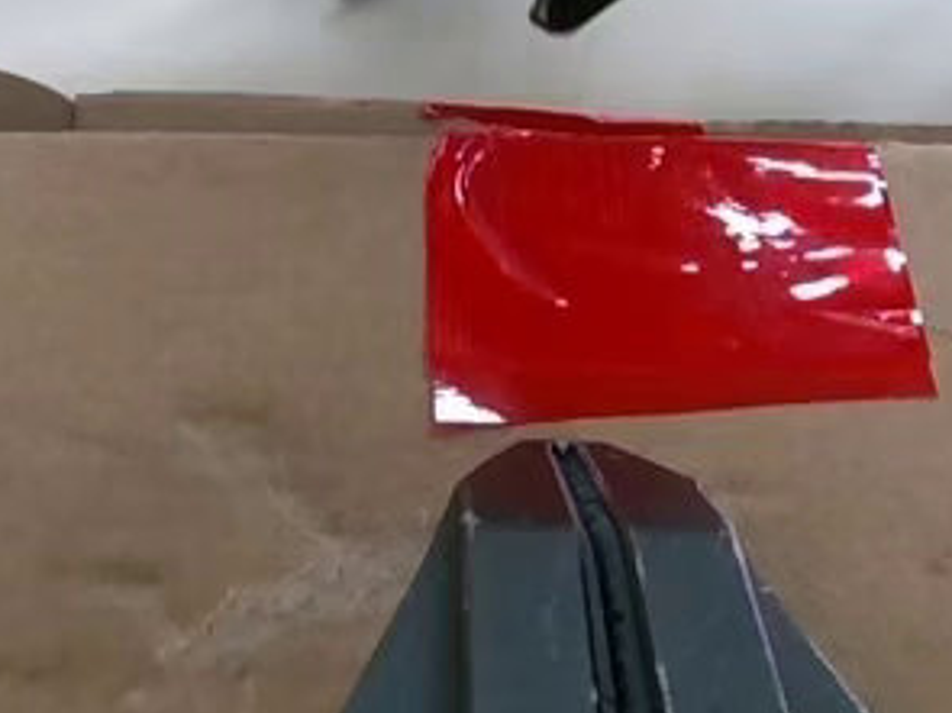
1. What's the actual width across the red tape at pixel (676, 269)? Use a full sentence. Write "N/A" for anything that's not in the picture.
A grasp on the red tape at pixel (676, 269) requires a jaw opening of about 0.048 metres.
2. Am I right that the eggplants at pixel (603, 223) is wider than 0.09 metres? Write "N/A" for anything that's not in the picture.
N/A
